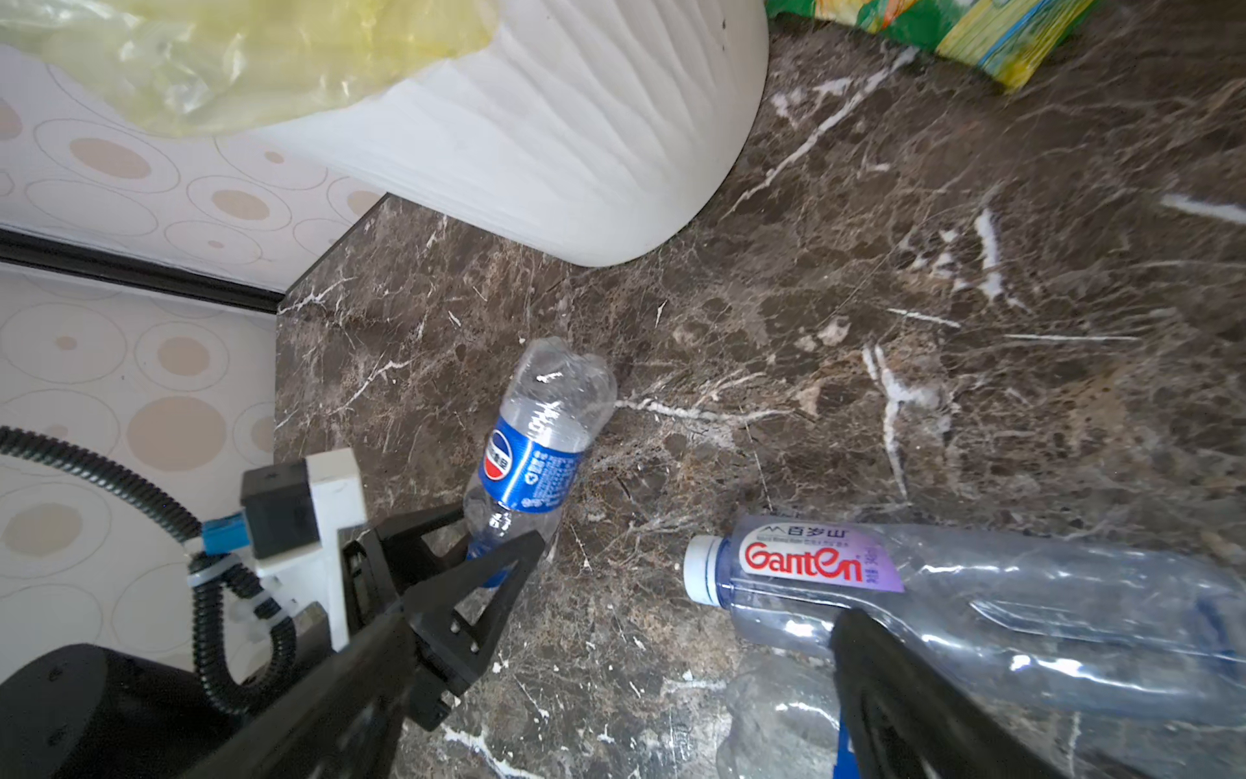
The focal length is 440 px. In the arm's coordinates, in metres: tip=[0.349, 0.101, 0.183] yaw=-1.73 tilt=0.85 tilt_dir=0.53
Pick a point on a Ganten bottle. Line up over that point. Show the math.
Ganten bottle: pixel (945, 586)
Spot straight below the gripper: (781, 542)
Offset right in the picture ≈ 0.057 m
Offset up in the picture ≈ -0.009 m
Picture right, in the arm's axes = (cos(yaw), sin(yaw)) = (cos(-1.73), sin(-1.73)) = (-0.159, -0.987)
Picture up, in the arm's axes = (-sin(yaw), cos(yaw)) = (0.987, -0.159)
Move = offset right × picture right + offset up × picture up = 0.057 × (-0.159, -0.987) + (-0.009) × (0.987, -0.159) = (-0.018, -0.055) m
New position = tip + move = (0.349, 0.101) + (-0.018, -0.055) = (0.331, 0.046) m
Length of the move = √((-0.018)² + (-0.055)²) = 0.058 m
Already lined up (within 0.02 m)? 0.058 ≥ 0.02, so no
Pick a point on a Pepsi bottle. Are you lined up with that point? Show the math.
Pepsi bottle: pixel (539, 439)
Spot straight below the gripper: (781, 542)
Offset right in the picture ≈ -0.119 m
Offset up in the picture ≈ 0.045 m
Picture right, in the arm's axes = (cos(yaw), sin(yaw)) = (cos(-1.73), sin(-1.73)) = (-0.159, -0.987)
Picture up, in the arm's axes = (-sin(yaw), cos(yaw)) = (0.987, -0.159)
Move = offset right × picture right + offset up × picture up = -0.119 × (-0.159, -0.987) + 0.045 × (0.987, -0.159) = (0.063, 0.110) m
New position = tip + move = (0.349, 0.101) + (0.063, 0.110) = (0.412, 0.211) m
Length of the move = √(0.063² + 0.110²) = 0.127 m
Lined up (within 0.02 m)? 0.127 ≥ 0.02, so no
